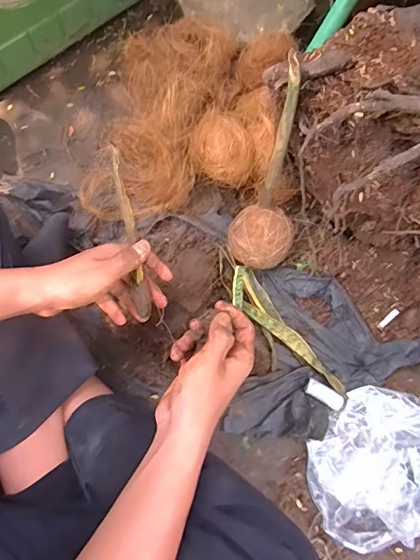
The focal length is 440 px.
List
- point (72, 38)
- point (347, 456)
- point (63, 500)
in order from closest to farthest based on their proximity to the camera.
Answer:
point (63, 500), point (347, 456), point (72, 38)

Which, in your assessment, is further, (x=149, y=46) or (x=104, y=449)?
(x=149, y=46)

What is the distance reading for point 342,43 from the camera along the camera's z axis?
0.45 m

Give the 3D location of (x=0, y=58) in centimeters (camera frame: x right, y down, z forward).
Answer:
(-30.4, -32.2, 59.9)

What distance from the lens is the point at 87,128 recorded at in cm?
67.0

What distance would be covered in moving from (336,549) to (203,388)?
1.174 ft

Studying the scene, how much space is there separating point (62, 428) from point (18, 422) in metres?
0.05

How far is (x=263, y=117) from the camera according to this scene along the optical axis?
1.844ft

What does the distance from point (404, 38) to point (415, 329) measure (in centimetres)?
39.0

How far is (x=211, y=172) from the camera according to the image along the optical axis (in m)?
0.57

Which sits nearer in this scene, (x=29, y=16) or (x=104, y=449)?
(x=104, y=449)

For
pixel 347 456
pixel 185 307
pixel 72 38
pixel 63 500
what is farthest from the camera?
pixel 72 38

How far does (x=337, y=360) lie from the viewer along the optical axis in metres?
0.64

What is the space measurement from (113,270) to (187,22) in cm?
39.0

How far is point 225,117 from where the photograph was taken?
1.863 feet

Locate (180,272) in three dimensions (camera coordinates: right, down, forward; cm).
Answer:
(-4.1, -1.2, 61.2)

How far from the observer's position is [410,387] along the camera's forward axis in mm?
649

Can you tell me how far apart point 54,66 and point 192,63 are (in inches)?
11.08

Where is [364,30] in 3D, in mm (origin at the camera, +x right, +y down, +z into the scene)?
(155, -251, 431)

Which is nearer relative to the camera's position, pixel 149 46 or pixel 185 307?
pixel 185 307

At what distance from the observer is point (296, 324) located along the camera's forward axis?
0.64 metres

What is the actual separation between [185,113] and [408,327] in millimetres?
425

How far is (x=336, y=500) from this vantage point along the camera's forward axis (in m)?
0.60
